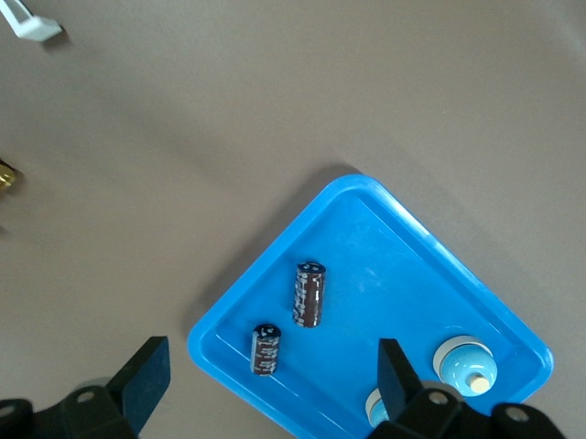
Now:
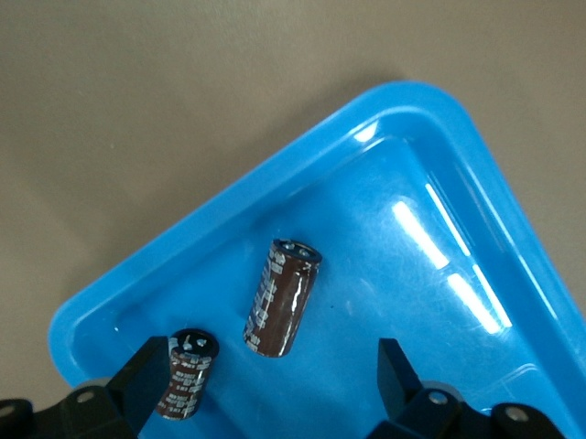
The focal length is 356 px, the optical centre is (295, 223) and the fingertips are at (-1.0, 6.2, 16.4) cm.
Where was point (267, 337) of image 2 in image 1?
[307, 317]
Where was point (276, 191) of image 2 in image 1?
[295, 242]
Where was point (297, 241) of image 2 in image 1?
[309, 262]
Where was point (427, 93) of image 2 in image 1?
[358, 179]
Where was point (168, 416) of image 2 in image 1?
[263, 374]
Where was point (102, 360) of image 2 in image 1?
[216, 355]
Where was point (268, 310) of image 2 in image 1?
[304, 303]
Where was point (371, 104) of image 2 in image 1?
[332, 189]
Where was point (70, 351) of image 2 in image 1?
[202, 354]
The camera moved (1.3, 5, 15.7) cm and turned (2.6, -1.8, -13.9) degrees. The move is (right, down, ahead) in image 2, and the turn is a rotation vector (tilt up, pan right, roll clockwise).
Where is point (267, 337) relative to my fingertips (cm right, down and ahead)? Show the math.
Same point in image 1: (307, 317)
Lens distortion: small
Without the rotation = (307, 317) rotated by (-2.6, 1.8, 13.9) degrees = (293, 336)
Parallax in x = 293 - 267 = 26 px
Pixels from centre = 293 - 295 = -2 px
Depth = (focal length * move right - pixels from centre * move ahead) / parallax = (356 * 1.3 - (-2) * 15.7) / 26 = (462.8 - (-31.4)) / 26 = 494.2 / 26 = 19.0 cm
Right of the camera = (x - centre x) * depth / focal length = (267 - 295) * 19.0 / 356 = -1.5 cm
Down from the camera = (y - centre y) * depth / focal length = (337 - 223) * 19.0 / 356 = 6.1 cm
From the fingertips = (right, down, depth) - fingertips = (-1.5, 6.1, 19.0) - (-1.0, 6.2, 16.4) = (-0.5, -0.1, 2.6) cm
Between the fingers? no
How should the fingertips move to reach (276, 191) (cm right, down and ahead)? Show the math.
Same point in image 1: (295, 242)
Lens distortion: small
Without the rotation = (295, 242) rotated by (-2.6, 1.8, 13.9) degrees = (300, 259)
Parallax in y = 259 - 191 = 68 px
Pixels from centre = 259 - 223 = 36 px
Depth = (focal length * move down - pixels from centre * move ahead) / parallax = (356 * 5 - 36 * 15.7) / 68 = (1780 - 565.2) / 68 = 1214.8 / 68 = 17.9 cm
Right of the camera = (x - centre x) * depth / focal length = (276 - 295) * 17.9 / 356 = -1.0 cm
Down from the camera = (y - centre y) * depth / focal length = (191 - 223) * 17.9 / 356 = -1.6 cm
From the fingertips = (right, down, depth) - fingertips = (-1.0, -1.6, 17.9) - (-1.0, 6.2, 16.4) = (0.0, -7.8, 1.5) cm
Between the fingers? no
